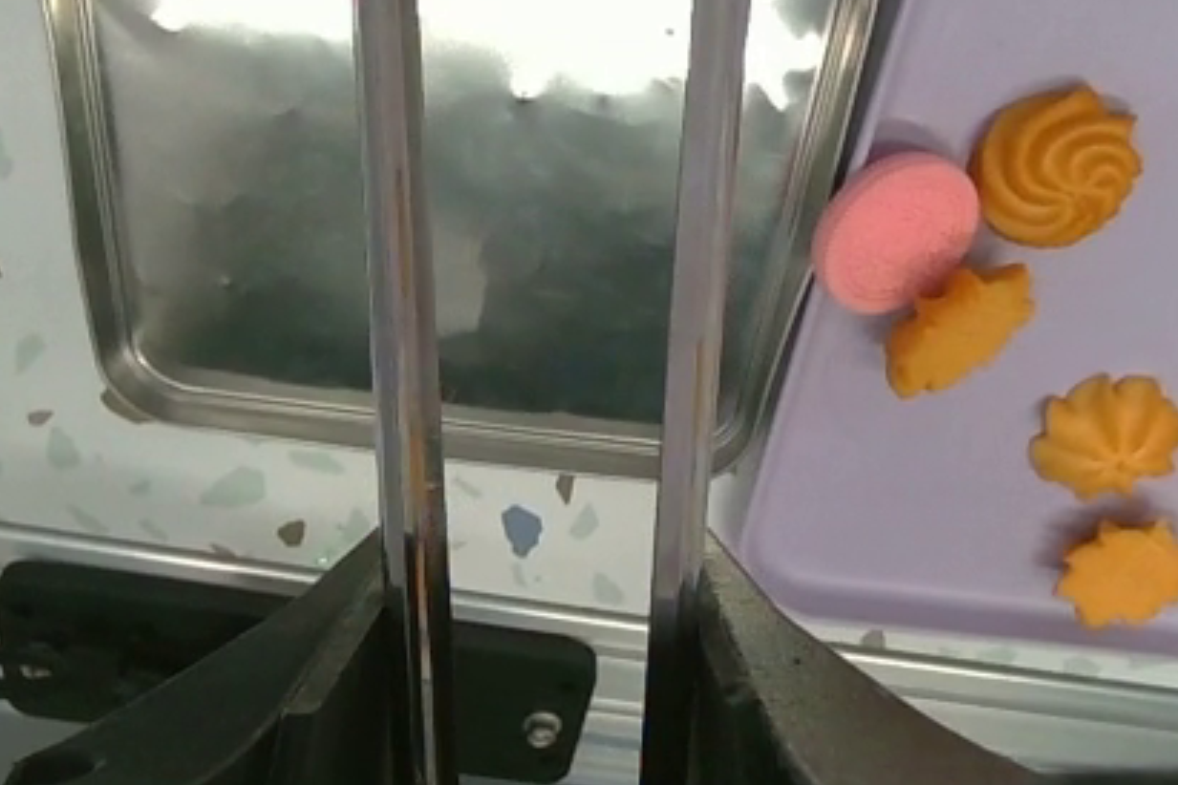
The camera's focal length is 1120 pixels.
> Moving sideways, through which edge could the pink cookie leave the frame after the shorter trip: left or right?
Right.
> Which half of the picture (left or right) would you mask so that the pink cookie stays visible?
Left.
